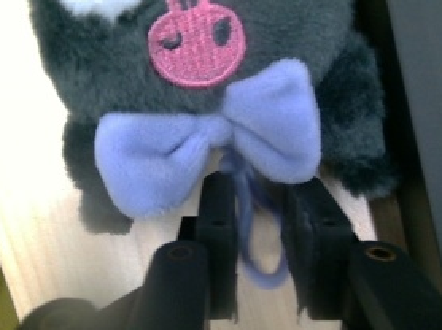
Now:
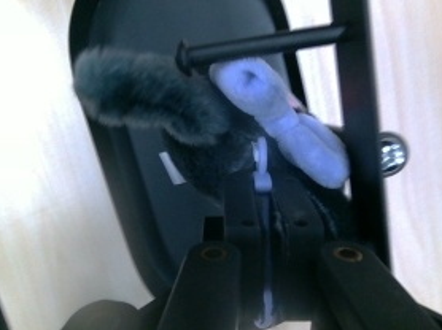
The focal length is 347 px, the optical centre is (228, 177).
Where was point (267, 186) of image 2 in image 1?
moved
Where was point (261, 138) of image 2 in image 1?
moved
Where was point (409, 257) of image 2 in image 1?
out of view
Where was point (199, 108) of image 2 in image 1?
moved
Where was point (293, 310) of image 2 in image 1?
on the gripper
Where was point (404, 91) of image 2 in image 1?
out of view
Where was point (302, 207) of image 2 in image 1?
on the gripper
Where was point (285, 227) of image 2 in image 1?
on the gripper
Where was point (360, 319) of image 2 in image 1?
on the gripper
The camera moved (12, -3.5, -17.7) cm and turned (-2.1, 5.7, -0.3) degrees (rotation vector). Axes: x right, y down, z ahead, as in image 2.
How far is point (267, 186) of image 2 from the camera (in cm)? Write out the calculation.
Match in image 1: it moved, so can't triangulate
Estimated depth ≈ 9.9 cm
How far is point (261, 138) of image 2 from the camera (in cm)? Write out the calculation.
Match in image 1: it moved, so can't triangulate
Estimated depth ≈ 10.7 cm
